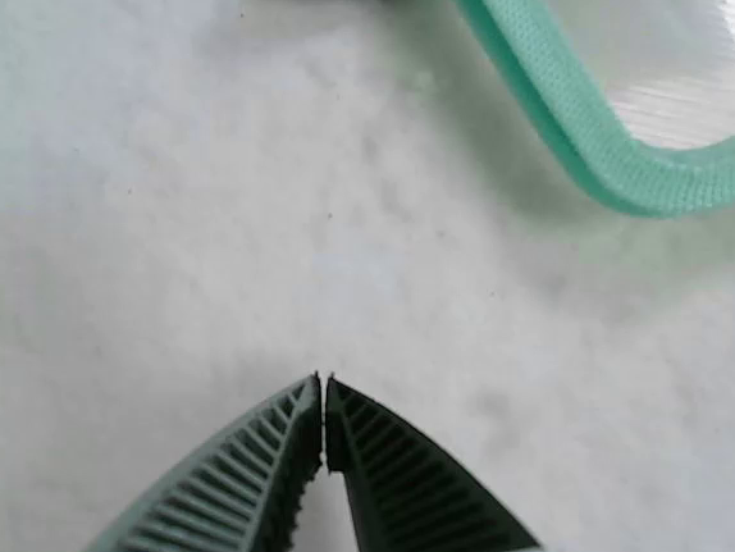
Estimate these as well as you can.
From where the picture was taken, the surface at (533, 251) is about 0.18 m away.
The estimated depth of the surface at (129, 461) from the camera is 0.17 m.
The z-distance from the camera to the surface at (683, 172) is 0.16 m.
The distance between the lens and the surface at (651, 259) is 0.18 m.
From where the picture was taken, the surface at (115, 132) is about 0.19 m away.
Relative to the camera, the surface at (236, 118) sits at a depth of 0.19 m.
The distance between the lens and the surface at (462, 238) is 0.18 m.
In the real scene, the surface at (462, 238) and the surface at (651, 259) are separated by 0.06 m, point to point.
